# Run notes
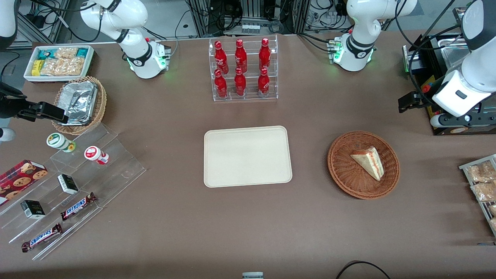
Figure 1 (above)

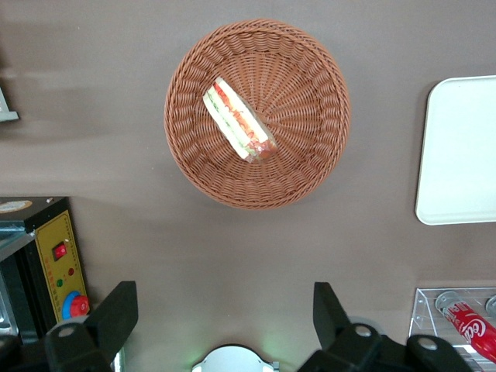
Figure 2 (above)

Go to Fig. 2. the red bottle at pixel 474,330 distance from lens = 52.7 centimeters.
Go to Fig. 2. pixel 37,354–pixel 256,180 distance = 45.7 centimeters.
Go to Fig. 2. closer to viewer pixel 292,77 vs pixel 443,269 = Pixel 292,77.
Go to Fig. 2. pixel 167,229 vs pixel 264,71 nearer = Pixel 264,71.
